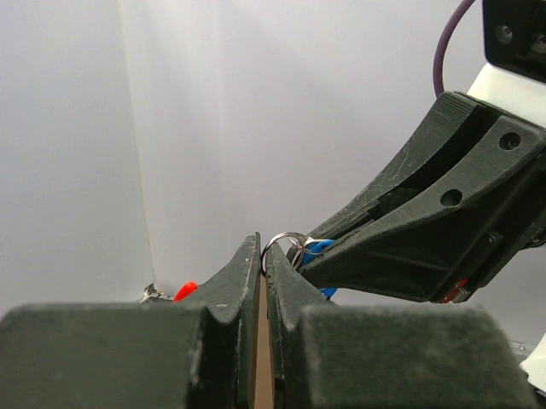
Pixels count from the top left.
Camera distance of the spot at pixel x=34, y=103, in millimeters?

580 millimeters

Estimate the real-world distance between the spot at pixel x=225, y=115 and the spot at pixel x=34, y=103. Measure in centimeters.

34.6 centimeters

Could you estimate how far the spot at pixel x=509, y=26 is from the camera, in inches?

6.2 inches

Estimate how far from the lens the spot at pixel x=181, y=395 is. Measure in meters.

0.030 meters

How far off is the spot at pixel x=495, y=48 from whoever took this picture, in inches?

6.7 inches

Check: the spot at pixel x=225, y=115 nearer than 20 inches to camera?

no

